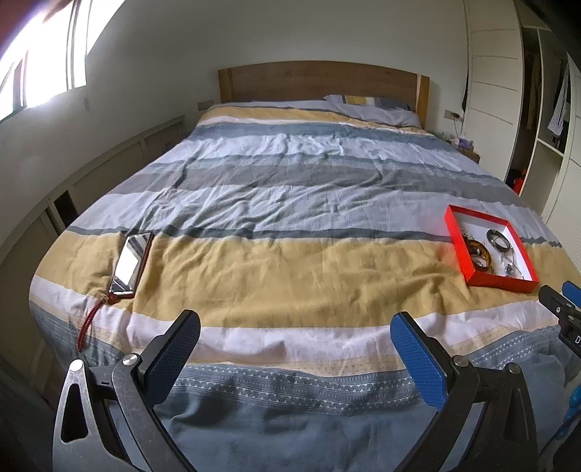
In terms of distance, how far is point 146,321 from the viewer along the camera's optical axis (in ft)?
0.840

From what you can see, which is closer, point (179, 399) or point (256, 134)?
point (179, 399)

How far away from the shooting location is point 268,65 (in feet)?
4.696

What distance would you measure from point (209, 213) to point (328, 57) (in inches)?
72.31

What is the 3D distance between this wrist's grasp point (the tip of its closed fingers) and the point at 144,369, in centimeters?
9.1

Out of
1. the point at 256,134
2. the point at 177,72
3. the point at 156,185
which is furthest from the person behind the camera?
the point at 177,72

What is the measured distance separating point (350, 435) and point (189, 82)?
2459 mm

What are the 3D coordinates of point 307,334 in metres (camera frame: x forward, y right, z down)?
(0.252, 0.015, 0.104)

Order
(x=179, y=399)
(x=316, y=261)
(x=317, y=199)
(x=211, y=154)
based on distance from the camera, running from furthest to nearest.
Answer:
(x=211, y=154), (x=317, y=199), (x=316, y=261), (x=179, y=399)

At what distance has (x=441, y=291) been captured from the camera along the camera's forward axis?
0.293 meters

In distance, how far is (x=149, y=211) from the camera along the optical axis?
458mm

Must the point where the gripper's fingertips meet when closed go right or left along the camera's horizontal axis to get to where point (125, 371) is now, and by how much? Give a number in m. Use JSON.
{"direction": "left", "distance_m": 0.060}

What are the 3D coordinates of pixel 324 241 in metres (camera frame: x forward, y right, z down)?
(0.386, 0.051, -0.008)

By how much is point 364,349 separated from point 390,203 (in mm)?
374

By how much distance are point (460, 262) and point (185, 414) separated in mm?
477

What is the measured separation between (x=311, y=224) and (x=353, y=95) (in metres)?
1.721

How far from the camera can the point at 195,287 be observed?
0.313 m

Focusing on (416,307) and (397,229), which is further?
(397,229)

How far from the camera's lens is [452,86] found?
4.306ft

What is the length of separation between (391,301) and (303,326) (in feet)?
0.411

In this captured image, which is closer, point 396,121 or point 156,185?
point 156,185

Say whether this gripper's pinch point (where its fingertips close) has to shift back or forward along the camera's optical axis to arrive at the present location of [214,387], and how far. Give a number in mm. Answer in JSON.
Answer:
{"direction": "forward", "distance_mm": 54}

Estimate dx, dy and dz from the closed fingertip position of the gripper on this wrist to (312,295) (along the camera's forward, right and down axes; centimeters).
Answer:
(15.7, 2.3, 2.9)

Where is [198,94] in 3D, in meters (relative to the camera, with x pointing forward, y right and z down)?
(1.626, -0.917, -1.448)

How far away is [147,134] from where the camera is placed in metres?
1.343

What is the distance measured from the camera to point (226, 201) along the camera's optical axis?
0.491 m

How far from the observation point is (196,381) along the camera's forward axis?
187mm
